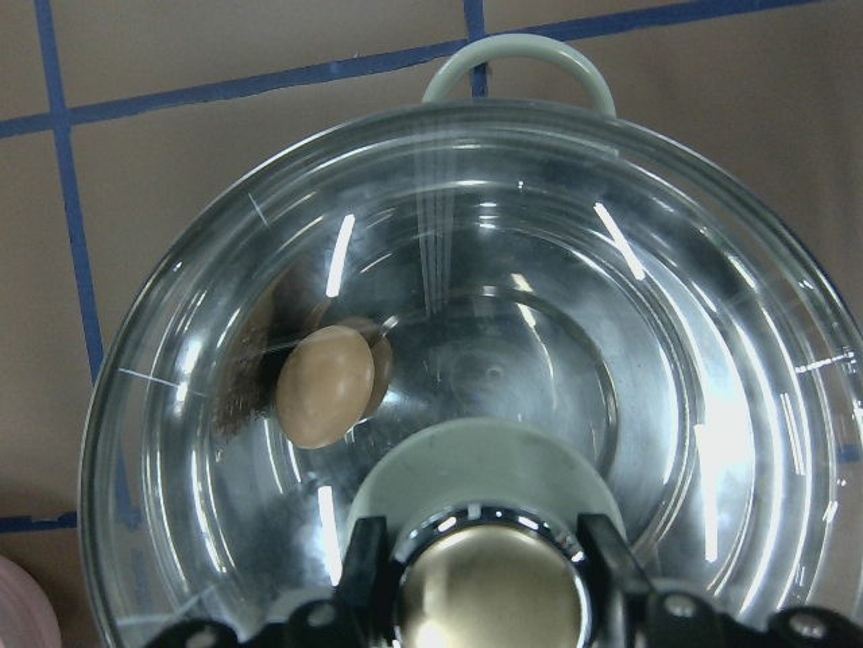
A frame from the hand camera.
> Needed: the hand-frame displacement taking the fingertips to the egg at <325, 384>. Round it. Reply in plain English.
It needs 6 centimeters left, 2 centimeters up and 12 centimeters forward.
